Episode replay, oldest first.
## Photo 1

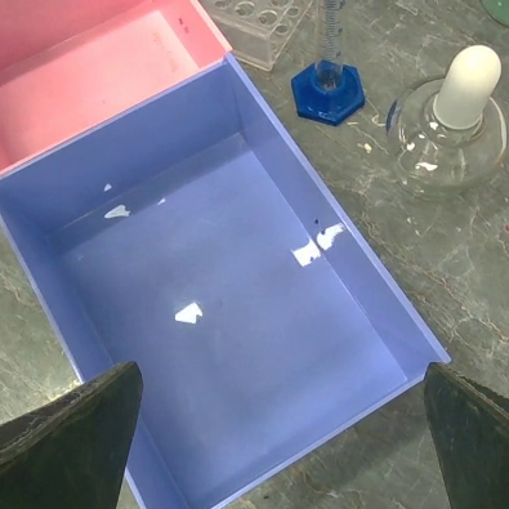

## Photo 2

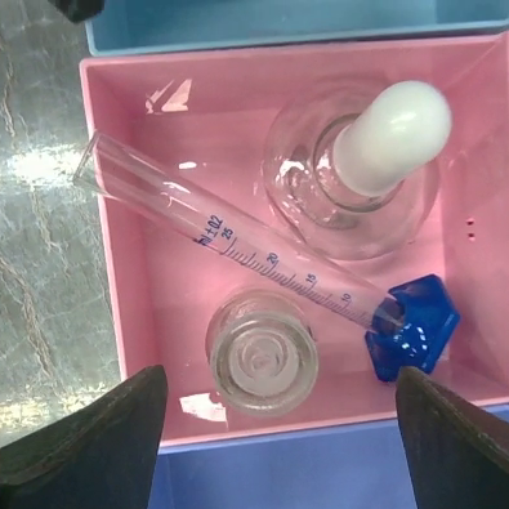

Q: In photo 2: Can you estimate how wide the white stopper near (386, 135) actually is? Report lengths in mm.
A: The physical width of the white stopper near (386, 135) comes out to 25 millimeters.
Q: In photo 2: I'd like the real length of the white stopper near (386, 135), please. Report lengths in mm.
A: The true length of the white stopper near (386, 135), not its pixel size, is 45 millimeters.
